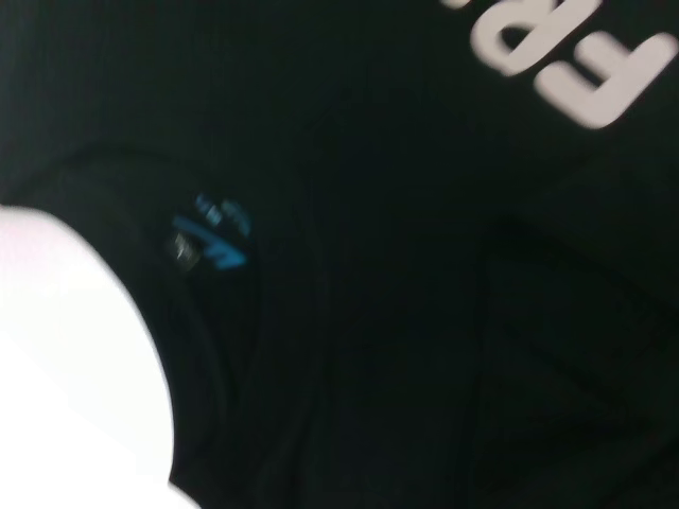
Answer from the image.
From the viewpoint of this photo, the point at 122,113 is 30.2 centimeters away.
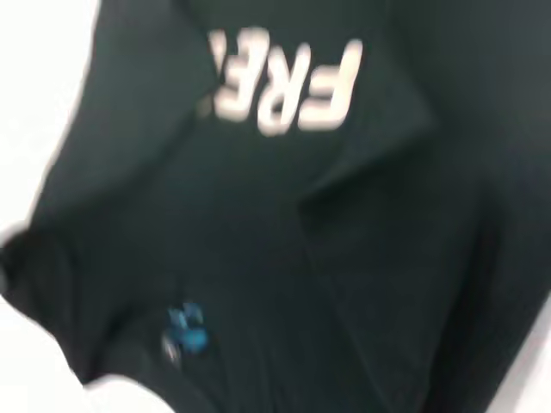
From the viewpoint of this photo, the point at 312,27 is 32.2 centimeters away.
